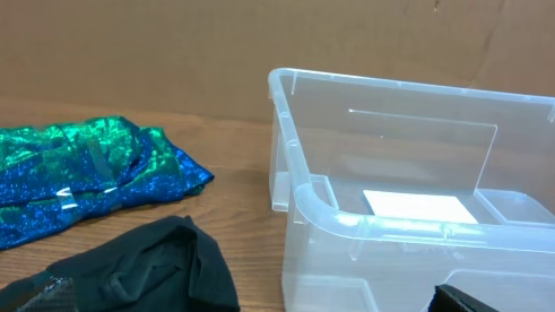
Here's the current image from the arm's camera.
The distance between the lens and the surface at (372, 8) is 22.1 inches.
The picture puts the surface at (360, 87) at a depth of 16.8 inches.
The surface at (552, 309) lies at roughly 9.7 inches from the camera.
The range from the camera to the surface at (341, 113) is 17.3 inches.
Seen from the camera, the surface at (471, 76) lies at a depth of 24.7 inches.
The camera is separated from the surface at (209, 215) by 15.2 inches.
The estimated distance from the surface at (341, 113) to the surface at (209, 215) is 7.6 inches.
